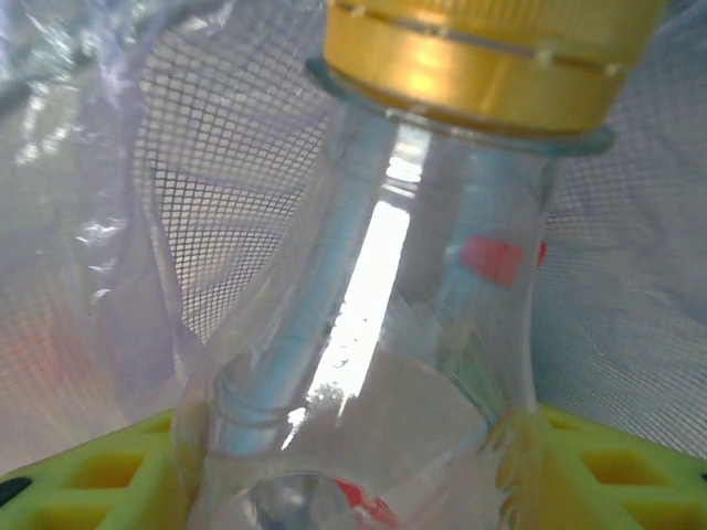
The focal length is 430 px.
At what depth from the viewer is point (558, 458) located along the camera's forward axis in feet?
0.224

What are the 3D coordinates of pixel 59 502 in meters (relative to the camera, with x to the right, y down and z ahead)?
(-0.039, 0.031, 0.057)

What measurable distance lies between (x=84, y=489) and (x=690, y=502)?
0.081m

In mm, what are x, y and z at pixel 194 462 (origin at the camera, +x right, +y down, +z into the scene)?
(-27, 33, 73)

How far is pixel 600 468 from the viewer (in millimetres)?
67

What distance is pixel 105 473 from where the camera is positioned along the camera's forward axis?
67 millimetres

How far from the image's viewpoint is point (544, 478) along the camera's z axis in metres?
0.070

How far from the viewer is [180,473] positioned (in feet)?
0.236

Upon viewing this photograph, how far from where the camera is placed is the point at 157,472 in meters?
0.067

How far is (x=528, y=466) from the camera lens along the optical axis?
7.1cm

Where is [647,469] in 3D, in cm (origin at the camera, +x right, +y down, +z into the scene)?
(4.4, 3.0, 6.4)

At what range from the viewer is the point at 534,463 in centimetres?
7.1

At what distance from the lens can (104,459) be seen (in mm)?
67
